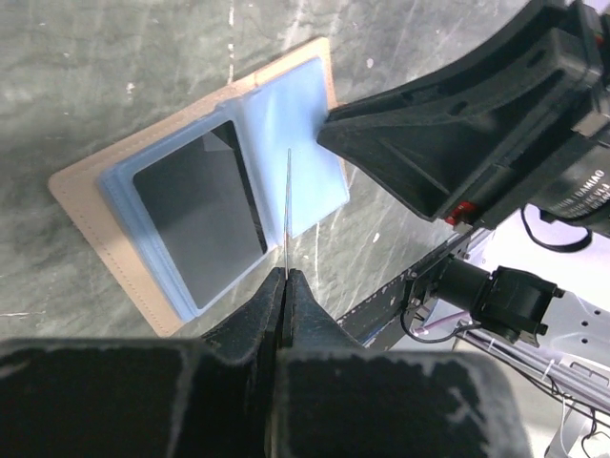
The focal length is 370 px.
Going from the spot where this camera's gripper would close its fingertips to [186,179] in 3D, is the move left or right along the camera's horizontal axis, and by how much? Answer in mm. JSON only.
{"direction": "left", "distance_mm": 53}

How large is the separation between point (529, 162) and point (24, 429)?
0.595ft

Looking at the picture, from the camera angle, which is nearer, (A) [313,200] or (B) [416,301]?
(A) [313,200]

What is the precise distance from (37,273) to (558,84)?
0.21 metres

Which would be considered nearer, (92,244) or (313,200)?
(92,244)

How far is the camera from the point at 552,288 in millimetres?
435

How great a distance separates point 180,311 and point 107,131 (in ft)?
0.31

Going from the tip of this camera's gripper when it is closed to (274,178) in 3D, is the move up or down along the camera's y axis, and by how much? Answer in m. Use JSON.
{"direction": "up", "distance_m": 0.048}

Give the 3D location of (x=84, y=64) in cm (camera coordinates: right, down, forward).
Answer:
(-7.7, -5.8, 12.9)

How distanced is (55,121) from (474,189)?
177mm

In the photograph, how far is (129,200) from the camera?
148 mm

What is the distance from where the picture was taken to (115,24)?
0.13m

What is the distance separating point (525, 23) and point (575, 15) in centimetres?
1.7

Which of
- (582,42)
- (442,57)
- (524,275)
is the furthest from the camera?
(524,275)

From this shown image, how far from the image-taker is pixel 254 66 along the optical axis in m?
0.18

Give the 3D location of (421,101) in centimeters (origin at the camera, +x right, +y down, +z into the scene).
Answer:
(6.0, -6.6, 18.9)

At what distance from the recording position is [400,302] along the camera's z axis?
0.47 meters

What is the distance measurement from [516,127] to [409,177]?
0.06m

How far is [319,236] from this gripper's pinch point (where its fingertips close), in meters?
0.13

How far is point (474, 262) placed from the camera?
709 millimetres

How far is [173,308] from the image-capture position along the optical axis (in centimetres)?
19.0

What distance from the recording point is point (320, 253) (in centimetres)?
29.0

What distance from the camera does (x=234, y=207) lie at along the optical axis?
0.628 feet

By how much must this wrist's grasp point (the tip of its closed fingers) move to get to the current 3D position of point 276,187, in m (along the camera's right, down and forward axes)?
(-0.017, -0.043, 0.061)

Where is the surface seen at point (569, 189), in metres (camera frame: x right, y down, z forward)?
(0.120, -0.019, 0.167)

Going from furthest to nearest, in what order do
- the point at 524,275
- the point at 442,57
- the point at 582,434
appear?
the point at 582,434, the point at 524,275, the point at 442,57

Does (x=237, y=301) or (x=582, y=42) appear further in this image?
(x=237, y=301)
